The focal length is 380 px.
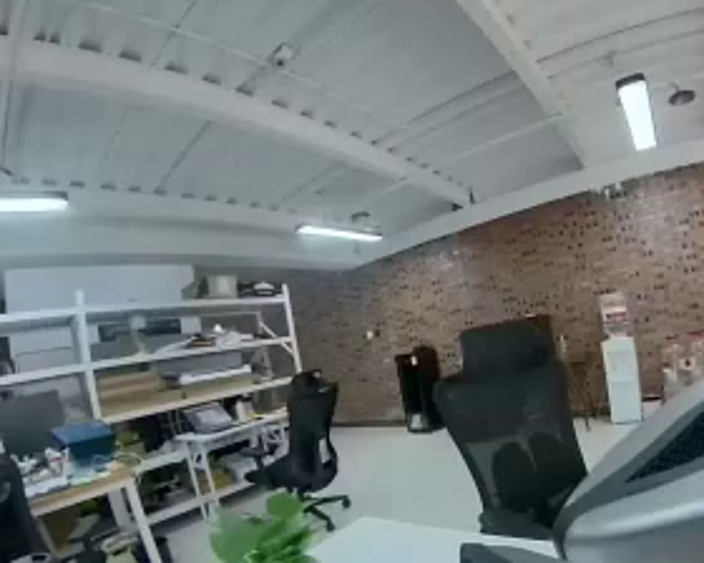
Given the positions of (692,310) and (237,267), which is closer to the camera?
(692,310)

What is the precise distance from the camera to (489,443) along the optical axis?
1026mm

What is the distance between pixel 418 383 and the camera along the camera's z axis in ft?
15.45

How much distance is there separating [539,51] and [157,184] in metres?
3.22

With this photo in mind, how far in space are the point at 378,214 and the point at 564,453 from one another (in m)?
4.34

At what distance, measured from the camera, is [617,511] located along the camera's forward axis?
6.6 cm

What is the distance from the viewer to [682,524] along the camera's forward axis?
50 millimetres

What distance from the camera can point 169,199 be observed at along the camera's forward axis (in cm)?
367.0

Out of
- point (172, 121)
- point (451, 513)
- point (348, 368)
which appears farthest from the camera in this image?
point (348, 368)

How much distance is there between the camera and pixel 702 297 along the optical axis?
2.79 metres

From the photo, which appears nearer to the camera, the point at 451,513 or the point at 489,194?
the point at 451,513

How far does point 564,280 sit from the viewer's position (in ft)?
12.55

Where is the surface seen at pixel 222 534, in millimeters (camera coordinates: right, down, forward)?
(-169, 286, 392)

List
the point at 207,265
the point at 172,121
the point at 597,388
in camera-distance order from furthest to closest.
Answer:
the point at 207,265 > the point at 597,388 > the point at 172,121

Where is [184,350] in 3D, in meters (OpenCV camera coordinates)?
(-1.450, 0.546, 3.260)

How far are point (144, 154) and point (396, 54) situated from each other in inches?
78.42

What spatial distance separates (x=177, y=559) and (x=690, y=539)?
3.02m

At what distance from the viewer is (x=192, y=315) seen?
3.80m

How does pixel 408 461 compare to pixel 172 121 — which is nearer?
pixel 172 121

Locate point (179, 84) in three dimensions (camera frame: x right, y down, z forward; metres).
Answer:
(-1.032, -1.161, 2.204)

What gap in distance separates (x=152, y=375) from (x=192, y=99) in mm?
2046

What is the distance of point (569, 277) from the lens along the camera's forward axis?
3.79 meters

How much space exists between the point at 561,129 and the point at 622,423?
9.438 ft
